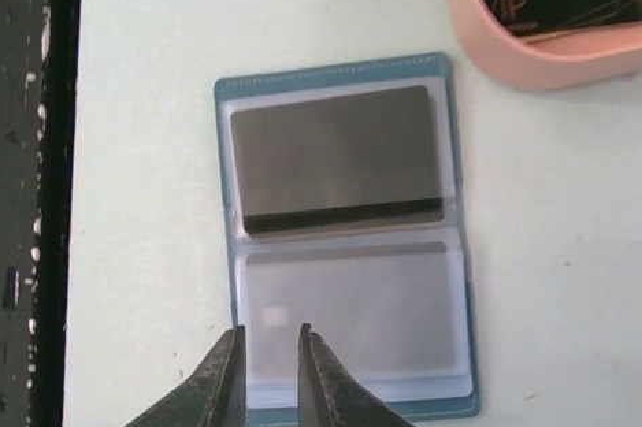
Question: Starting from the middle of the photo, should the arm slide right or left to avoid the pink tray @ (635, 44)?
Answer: Left.

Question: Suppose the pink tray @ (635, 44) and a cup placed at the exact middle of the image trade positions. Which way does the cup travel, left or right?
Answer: Right.

